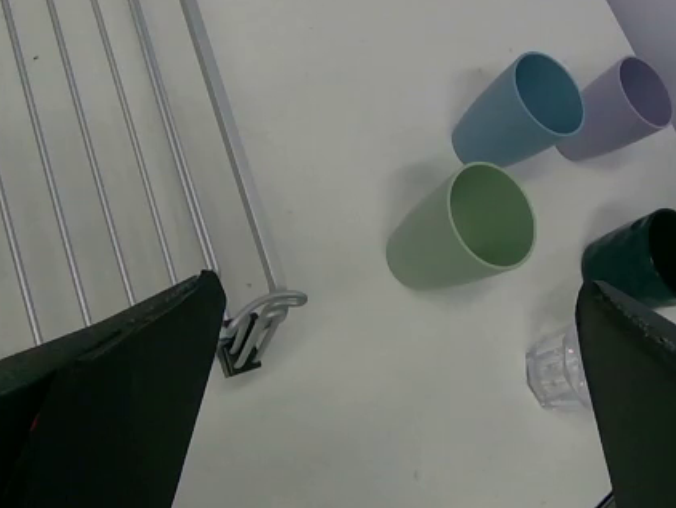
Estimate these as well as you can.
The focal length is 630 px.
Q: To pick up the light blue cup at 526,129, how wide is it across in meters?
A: 0.071
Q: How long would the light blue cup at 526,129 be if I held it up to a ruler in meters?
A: 0.116
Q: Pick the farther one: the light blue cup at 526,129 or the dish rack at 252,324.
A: light blue cup
